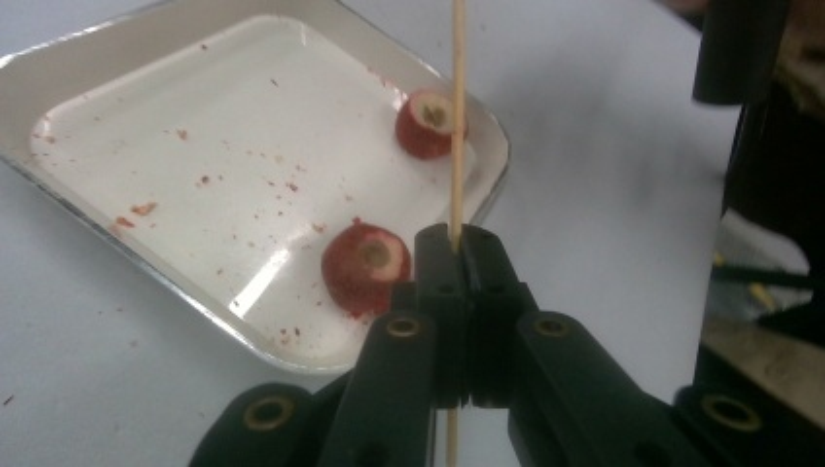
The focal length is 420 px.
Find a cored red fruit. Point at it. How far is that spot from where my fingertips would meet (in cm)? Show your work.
Where the fingertips would meet: at (448, 261), depth ≈ 11.4 cm
Cored red fruit: at (364, 259), depth ≈ 13.6 cm
Forward = object depth − fingertip depth = 13.6 − 11.4 = 2.2 cm
Right of the fingertips ≈ -2.5 cm
Down from the fingertips ≈ 0.1 cm
Straight-line distance = √(forward² + right² + down²) = √(2.2² + (-2.5)² + 0.1²) = 3.3 cm
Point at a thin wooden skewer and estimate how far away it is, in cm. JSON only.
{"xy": [456, 238], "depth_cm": 10.7}
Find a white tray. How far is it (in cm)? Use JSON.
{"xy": [207, 111], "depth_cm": 16.7}
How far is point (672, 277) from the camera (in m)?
0.222
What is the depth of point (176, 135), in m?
0.157
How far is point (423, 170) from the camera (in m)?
0.192
